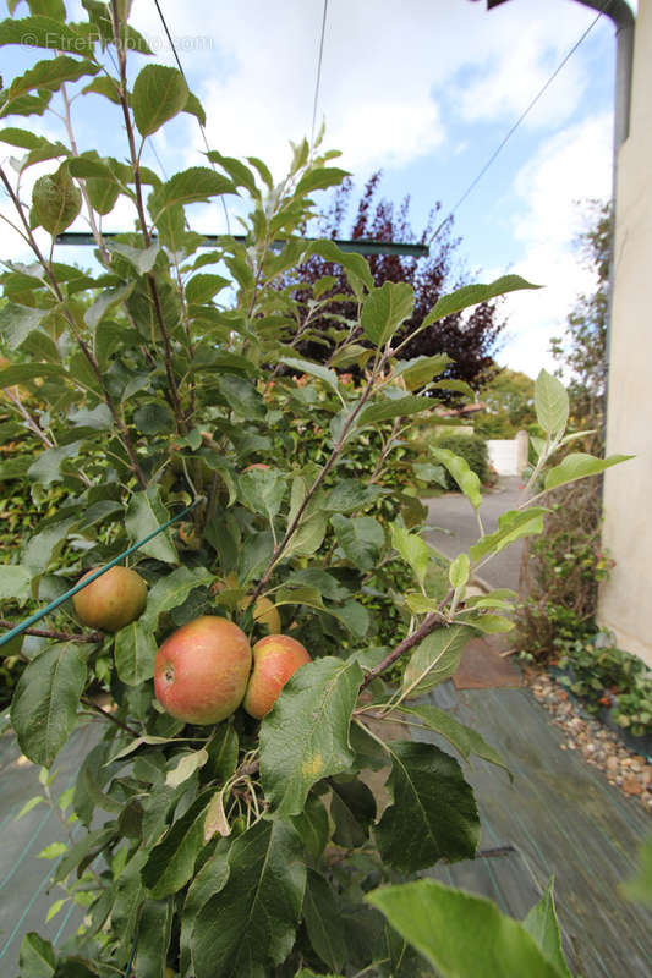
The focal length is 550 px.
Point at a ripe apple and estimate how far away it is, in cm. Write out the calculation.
Location: (203, 670)
Edge pixels: (180, 719), (226, 619)
Size in pixels = √((226 − 180)² + (719 − 619)²) = 110 px
True size ≈ 7.6 cm
Distance from the camera = focal length × true size / size in pixels = 550 × 7.6 / 110 = 38.0 cm
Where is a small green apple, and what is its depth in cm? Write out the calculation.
Location: (272, 671)
Edge pixels: (250, 715), (289, 636)
Size in pixels = √((289 − 250)² + (715 − 636)²) = 88 px
True size ≈ 6.4 cm
Distance from the camera = focal length × true size / size in pixels = 550 × 6.4 / 88 = 40.0 cm
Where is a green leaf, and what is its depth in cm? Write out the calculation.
Location: (307, 732)
Edge pixels: (274, 814), (338, 659)
Size in pixels = √((338 − 274)² + (814 − 659)²) = 168 px
True size ≈ 9.2 cm
Distance from the camera = focal length × true size / size in pixels = 550 × 9.2 / 168 = 30.1 cm
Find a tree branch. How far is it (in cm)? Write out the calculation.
Location: (406, 644)
Edge pixels: (360, 687), (442, 614)
Size in pixels = √((442 − 360)² + (687 − 614)²) = 110 px
True size ≈ 7.3 cm
Distance from the camera = focal length × true size / size in pixels = 550 × 7.3 / 110 = 36.5 cm
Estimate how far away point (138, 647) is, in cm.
39.8
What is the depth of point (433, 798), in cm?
33.6
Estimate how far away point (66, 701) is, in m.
0.370
